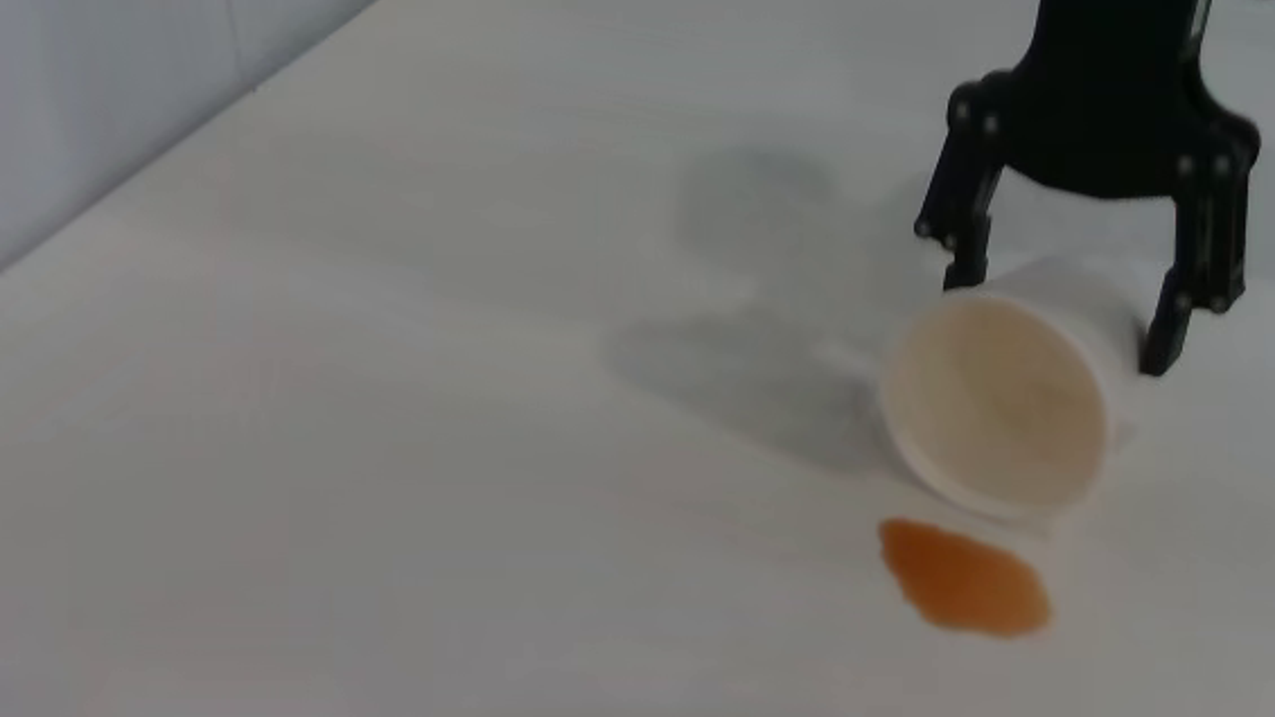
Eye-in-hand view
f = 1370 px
To pick up the cup at pixel (1009, 384), how wide is it across?
2.8 inches
How long is the blot at pixel (964, 585) physically?
1.9 inches
At what distance from the camera does the blot at pixel (964, 585) appear?
15.7 inches
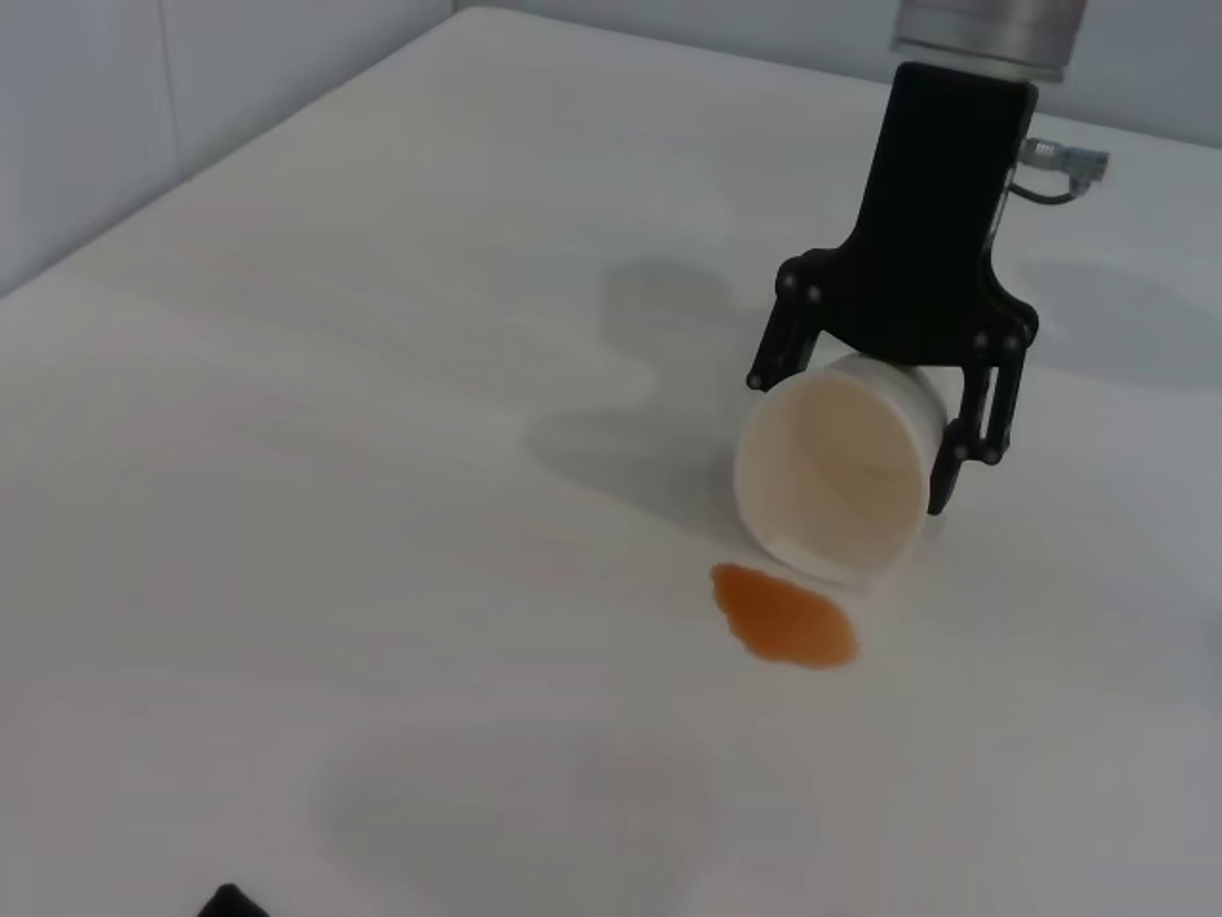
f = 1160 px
At what distance from the camera does the blot at pixel (787, 621) appear?
15.4 inches
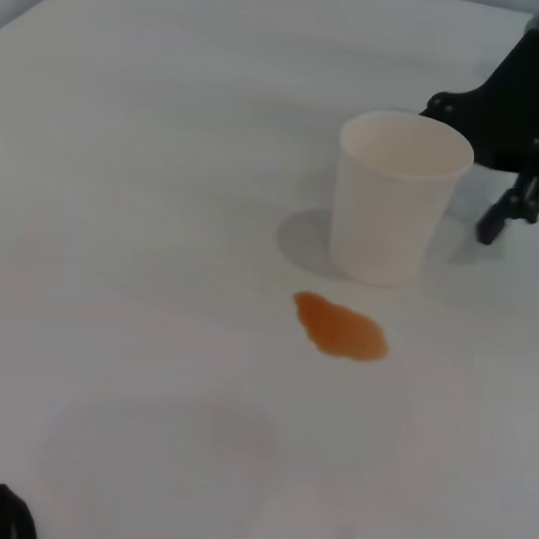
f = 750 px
At what distance from the camera does the blot at pixel (341, 333) appear?
15.7 inches
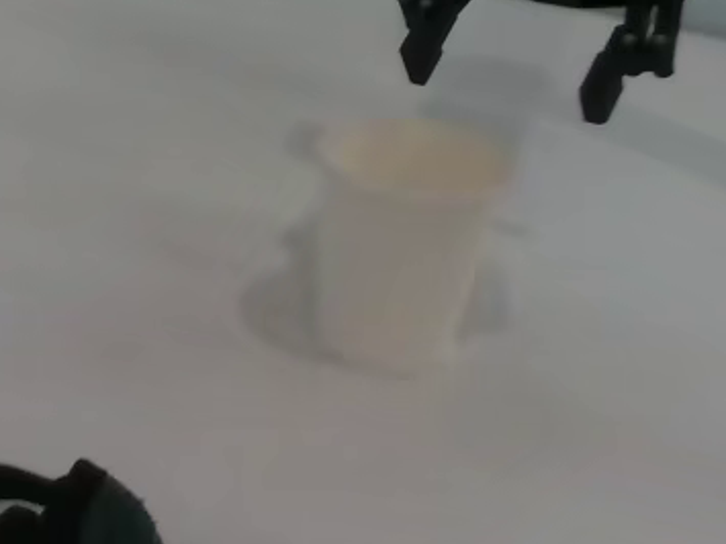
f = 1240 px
At what distance from the camera does the cup at pixel (383, 242) appear?
17.1 inches
